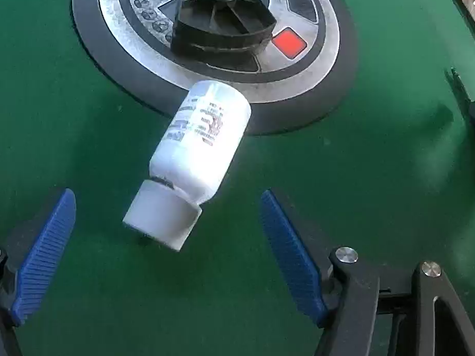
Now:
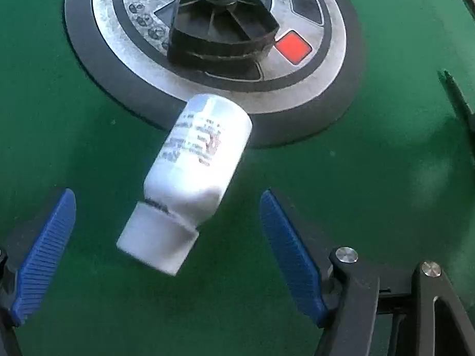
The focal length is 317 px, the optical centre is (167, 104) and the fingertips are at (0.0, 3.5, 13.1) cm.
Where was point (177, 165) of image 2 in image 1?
[182, 144]
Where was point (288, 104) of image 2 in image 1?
[284, 95]
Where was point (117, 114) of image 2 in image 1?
[123, 100]
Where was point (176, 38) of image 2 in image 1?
[180, 30]
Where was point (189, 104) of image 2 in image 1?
[192, 91]
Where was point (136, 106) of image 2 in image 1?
[141, 93]
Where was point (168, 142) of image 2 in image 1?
[173, 124]
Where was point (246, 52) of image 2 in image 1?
[245, 45]
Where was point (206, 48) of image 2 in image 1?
[207, 39]
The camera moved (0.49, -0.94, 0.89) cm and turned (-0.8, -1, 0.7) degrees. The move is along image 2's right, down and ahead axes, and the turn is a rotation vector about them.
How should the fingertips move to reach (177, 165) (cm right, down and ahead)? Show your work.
Match in image 1: (182, 144)
Lens distortion: small
Without the rotation = (182, 144) rotated by (0.8, 1, -0.7) degrees = (188, 139)
Disparity in y = 139 - 165 = -26 px
Pixels from centre = 139 - 104 = 35 px
Depth = (focal length * move down - pixels from centre * move ahead) / disparity = (317 * (-0.94) - 35 * 0.89) / (-26) = (-297.98 - 31.15) / (-26) = -329.13 / (-26) = 12.7 cm
Right of the camera = (x - centre x) * depth / focal length = (177 - 167) * 12.7 / 317 = 0.4 cm
Down from the camera = (y - centre y) * depth / focal length = (165 - 104) * 12.7 / 317 = 2.4 cm
From the fingertips = (right, down, depth) - fingertips = (0.4, 2.4, 12.7) - (0.0, 3.5, 13.1) = (0.4, -1.1, -0.4) cm
Between the fingers? maybe
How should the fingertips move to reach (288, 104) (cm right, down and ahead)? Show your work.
Match in image 1: (284, 95)
Lens distortion: small
Without the rotation = (284, 95) rotated by (0.8, 1, -0.7) degrees = (290, 89)
Disparity in y = 89 - 104 = -15 px
Pixels from centre = 89 - 104 = -15 px
Depth = (focal length * move down - pixels from centre * move ahead) / disparity = (317 * (-0.94) - (-15) * 0.89) / (-15) = (-297.98 - (-13.35)) / (-15) = -284.63 / (-15) = 19.0 cm
Right of the camera ~ 7.6 cm
Down from the camera ~ 0.0 cm
From the fingertips = (right, down, depth) - fingertips = (7.6, 0.0, 19.0) - (0.0, 3.5, 13.1) = (7.6, -3.5, 5.9) cm
Between the fingers? no
